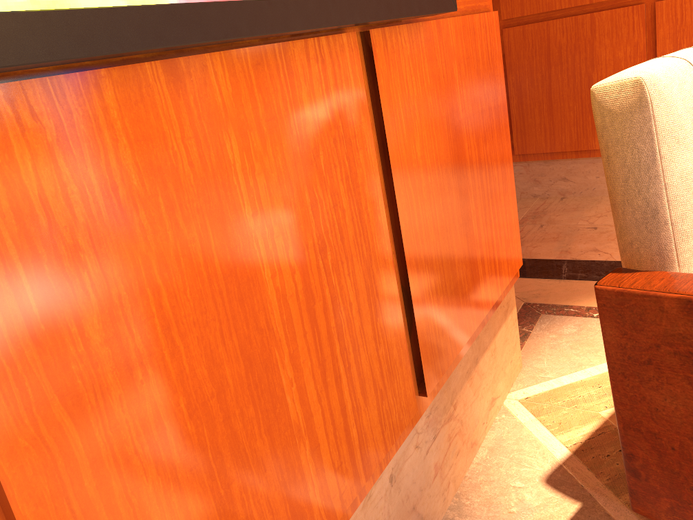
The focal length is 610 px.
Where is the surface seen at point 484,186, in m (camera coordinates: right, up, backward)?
(0.36, 0.19, -1.58)

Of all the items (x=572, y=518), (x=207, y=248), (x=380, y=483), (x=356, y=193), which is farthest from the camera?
(x=572, y=518)

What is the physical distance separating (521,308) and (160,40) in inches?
82.3

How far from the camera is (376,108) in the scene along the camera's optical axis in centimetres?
116

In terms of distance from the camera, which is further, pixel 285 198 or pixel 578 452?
pixel 578 452

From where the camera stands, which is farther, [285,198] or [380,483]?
[380,483]

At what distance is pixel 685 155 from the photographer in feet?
3.78

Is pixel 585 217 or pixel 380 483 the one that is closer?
pixel 380 483

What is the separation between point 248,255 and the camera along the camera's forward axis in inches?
31.8

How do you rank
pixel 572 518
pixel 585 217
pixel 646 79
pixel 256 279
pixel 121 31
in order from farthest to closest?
pixel 585 217 > pixel 572 518 > pixel 646 79 > pixel 256 279 > pixel 121 31

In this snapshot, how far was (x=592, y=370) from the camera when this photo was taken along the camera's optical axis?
195 centimetres

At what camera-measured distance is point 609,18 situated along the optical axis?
10.6ft

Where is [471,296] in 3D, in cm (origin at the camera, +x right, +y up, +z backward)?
(31, -9, -152)

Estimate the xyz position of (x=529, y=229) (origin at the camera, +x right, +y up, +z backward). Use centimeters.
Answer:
(99, 16, -330)

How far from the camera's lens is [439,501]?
57.7 inches

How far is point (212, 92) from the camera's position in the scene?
0.74 metres

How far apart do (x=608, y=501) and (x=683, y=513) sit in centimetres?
21

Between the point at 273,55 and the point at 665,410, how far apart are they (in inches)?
38.8

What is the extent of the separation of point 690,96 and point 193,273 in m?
1.01

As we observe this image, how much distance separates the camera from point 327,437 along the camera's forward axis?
38.6 inches

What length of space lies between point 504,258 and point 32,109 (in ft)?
4.59

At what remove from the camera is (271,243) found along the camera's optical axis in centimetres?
85

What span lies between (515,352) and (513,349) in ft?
0.11
